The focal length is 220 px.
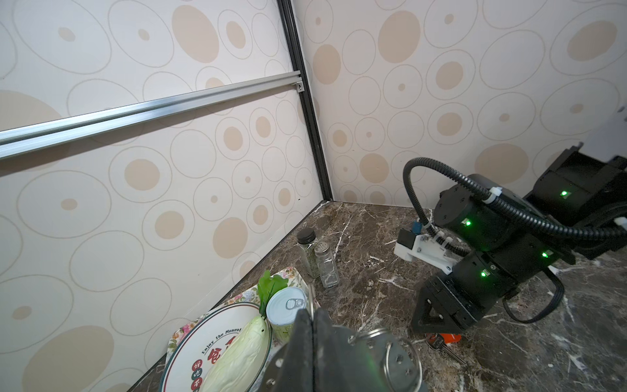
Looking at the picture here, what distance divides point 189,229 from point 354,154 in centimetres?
55.9

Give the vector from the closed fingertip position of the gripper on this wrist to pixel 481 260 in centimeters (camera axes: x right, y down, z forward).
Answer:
(20.5, 2.1, 16.7)

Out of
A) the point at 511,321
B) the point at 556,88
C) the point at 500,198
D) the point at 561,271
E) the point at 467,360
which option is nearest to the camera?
the point at 500,198

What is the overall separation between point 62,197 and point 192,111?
0.270 m

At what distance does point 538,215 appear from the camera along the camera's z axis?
21.6cm

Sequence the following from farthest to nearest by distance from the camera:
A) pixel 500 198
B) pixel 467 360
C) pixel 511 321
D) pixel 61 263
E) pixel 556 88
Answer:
pixel 556 88 > pixel 61 263 > pixel 511 321 > pixel 467 360 > pixel 500 198

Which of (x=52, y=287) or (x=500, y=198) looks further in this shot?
(x=52, y=287)

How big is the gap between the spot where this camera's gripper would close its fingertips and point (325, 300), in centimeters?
39.9

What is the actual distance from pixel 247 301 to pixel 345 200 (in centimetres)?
53.2

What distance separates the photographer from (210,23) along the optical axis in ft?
1.708

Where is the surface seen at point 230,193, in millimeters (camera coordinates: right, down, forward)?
(-218, -8, 591)

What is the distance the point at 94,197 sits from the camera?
38.4cm

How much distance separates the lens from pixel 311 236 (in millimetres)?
490

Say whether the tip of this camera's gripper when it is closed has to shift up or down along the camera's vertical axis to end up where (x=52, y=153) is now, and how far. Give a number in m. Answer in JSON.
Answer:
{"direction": "up", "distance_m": 0.114}

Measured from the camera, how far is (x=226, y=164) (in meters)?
0.578

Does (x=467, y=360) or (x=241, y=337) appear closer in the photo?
(x=467, y=360)

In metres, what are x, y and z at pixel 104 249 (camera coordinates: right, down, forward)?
(-0.376, 0.090, 0.398)

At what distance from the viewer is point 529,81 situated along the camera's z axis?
0.468m

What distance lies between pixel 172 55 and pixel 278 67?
317 millimetres

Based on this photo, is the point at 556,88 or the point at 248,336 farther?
the point at 556,88

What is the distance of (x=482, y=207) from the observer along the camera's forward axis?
0.237 meters

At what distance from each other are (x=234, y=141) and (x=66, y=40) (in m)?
0.319

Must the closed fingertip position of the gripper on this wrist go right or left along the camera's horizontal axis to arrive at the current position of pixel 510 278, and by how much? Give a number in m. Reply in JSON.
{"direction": "right", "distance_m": 0.226}

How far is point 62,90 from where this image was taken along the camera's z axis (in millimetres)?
345

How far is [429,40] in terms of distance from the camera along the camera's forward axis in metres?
0.531

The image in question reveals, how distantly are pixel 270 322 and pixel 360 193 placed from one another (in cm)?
57.6

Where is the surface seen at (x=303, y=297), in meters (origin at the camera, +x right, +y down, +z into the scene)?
(-0.013, 0.171, 0.398)
